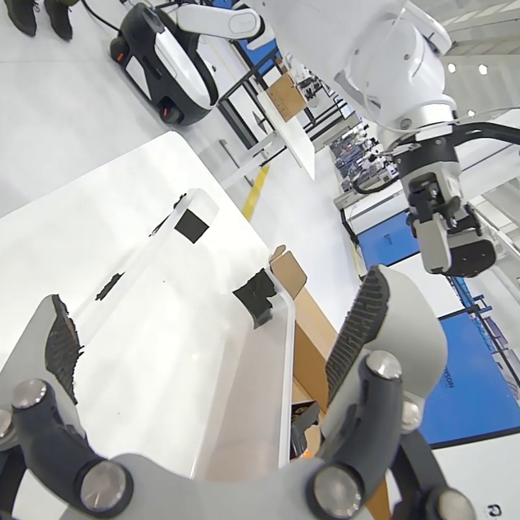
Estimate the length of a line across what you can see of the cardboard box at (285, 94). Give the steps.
True size ≈ 18.3 cm
Edge pixels: (276, 81), (297, 113)
Size in the image = √((297 - 276)² + (113 - 81)²) = 38 px
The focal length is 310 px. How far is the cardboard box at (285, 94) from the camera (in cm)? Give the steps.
Distance from the camera = focal length · true size / size in the image = 310 · 18.3 / 38 = 149.3 cm
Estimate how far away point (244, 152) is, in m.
3.17
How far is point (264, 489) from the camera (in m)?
0.06
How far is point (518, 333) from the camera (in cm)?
376.2
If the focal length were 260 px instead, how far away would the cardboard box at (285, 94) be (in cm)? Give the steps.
Distance from the camera = focal length · true size / size in the image = 260 · 18.3 / 38 = 125.2 cm
